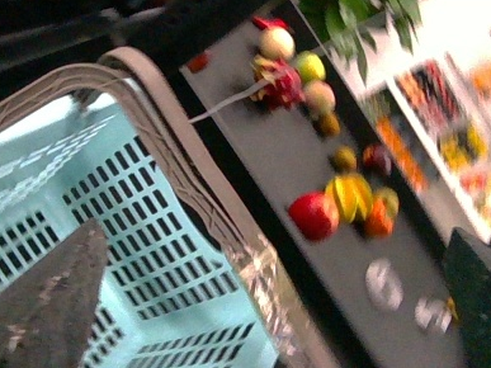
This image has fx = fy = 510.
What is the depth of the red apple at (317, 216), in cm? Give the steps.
True size ≈ 9.3 cm
Edges: (303, 195), (330, 235)
Apparent size = √((330 − 303)² + (235 − 195)²) = 48 px
Depth = focal length × true size ÷ apparent size = 510 × 9.3 ÷ 48 = 98.8 cm
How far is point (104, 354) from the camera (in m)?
0.546
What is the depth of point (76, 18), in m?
0.653
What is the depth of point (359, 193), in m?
1.224
